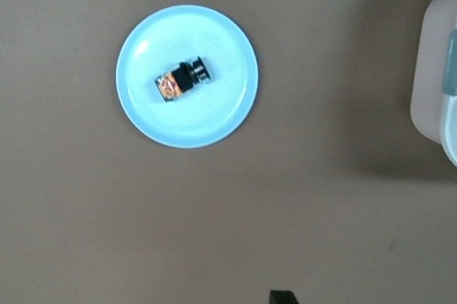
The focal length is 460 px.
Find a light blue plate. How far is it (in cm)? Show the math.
Pixel: (180, 33)
Opposite edges: (187, 5), (187, 147)
Span in the image = 147 - 5 = 142 px
True span ≈ 18.6 cm
Depth = focal length × true span / span in the image = 460 × 18.6 / 142 = 60.3 cm
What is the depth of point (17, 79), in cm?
63.8
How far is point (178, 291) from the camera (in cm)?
68.0
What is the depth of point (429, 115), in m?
0.532
